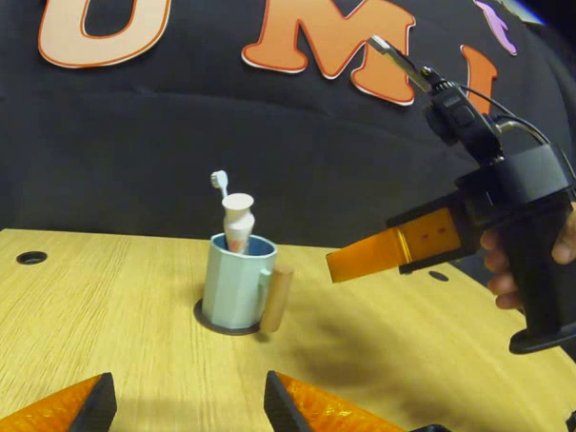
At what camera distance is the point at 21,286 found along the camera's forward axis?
30.8 centimetres

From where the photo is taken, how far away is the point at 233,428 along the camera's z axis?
8.17 inches

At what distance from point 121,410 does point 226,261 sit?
215mm

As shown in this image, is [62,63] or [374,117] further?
[374,117]

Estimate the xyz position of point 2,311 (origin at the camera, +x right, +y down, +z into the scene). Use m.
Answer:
(-0.360, 0.134, 0.244)

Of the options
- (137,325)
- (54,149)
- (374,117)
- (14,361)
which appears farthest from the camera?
(374,117)

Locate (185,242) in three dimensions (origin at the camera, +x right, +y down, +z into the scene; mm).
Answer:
(-211, 60, 600)

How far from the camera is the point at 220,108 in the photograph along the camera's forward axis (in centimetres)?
51.5

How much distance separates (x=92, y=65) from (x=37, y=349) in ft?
1.74

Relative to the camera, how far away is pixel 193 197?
58.4cm

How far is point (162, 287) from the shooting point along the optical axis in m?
0.42

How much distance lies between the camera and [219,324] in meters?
0.36

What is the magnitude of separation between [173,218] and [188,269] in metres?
0.15

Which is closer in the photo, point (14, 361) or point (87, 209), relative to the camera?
point (14, 361)

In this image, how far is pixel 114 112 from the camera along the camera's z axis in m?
0.45

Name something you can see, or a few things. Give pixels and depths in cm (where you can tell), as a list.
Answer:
- toothpaste tube (237, 223): 32.4 cm
- toothbrush (219, 182)
- wooden handle (276, 300): 33.0 cm
- wooden desk (9, 335): 21.2 cm
- pale blue cup (237, 293): 34.8 cm
- dark round coaster (217, 328): 35.3 cm

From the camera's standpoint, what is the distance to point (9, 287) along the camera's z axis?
0.971ft

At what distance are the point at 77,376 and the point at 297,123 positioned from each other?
0.58 m
